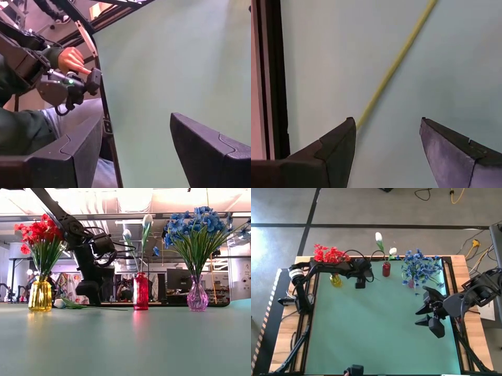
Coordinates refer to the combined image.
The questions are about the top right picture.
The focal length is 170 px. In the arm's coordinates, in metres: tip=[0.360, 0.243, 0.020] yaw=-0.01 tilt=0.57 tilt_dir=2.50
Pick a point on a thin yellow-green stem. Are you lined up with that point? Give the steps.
Thin yellow-green stem: at (396, 62)
Where the gripper would land: (399, 120)
Gap right in the image: about -0.001 m
Gap up in the image: about 0.043 m
Image right, in the arm's axes = (cos(yaw), sin(yaw)) = (cos(-0.01), sin(-0.01)) = (1.000, -0.010)
Image up, in the arm's axes = (-sin(yaw), cos(yaw)) = (0.010, 1.000)
Move = gap right * image right + gap up * image up = -0.001 * (1.000, -0.010) + 0.043 * (0.010, 1.000) = (-0.001, 0.043) m
Target = tip + move = (0.360, 0.243) + (-0.001, 0.043) = (0.359, 0.286) m
Length of the move = sqrt((-0.001)^2 + 0.043^2) = 0.043 m
Lined up (within 0.02 m)? 0.043 >= 0.02, so no
